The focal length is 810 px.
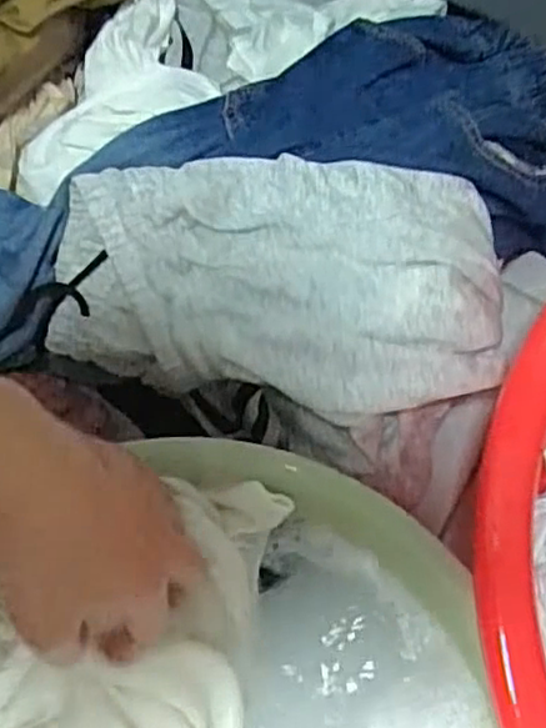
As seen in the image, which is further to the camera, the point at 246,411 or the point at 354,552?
the point at 246,411

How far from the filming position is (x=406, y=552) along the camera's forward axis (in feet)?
1.518

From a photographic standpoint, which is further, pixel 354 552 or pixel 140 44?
pixel 140 44

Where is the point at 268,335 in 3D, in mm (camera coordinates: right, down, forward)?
(-3, -18, 485)

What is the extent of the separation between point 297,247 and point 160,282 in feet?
0.293

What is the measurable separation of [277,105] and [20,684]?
1.280ft

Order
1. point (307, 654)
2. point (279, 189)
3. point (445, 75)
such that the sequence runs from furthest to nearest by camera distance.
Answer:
point (445, 75)
point (279, 189)
point (307, 654)

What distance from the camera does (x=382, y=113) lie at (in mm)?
540

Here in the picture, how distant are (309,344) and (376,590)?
0.469 ft

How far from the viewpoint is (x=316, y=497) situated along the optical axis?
46.2 centimetres

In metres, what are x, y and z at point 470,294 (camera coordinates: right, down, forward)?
(0.123, -0.044, 0.506)

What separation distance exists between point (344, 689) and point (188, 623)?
9.1 cm

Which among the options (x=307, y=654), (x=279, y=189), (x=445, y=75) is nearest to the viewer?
(x=307, y=654)

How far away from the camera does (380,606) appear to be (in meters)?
0.463

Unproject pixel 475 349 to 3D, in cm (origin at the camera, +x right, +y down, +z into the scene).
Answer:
(12.8, -1.0, 51.5)

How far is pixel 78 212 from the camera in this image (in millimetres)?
524

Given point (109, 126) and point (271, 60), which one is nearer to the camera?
point (109, 126)

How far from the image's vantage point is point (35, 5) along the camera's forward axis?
0.516 meters

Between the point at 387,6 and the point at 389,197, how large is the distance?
0.235 metres

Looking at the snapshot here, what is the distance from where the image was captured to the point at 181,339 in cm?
49.8

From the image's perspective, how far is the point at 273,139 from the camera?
1.723 ft

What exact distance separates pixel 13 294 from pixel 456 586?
1.086 feet

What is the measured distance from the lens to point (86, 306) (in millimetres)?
523
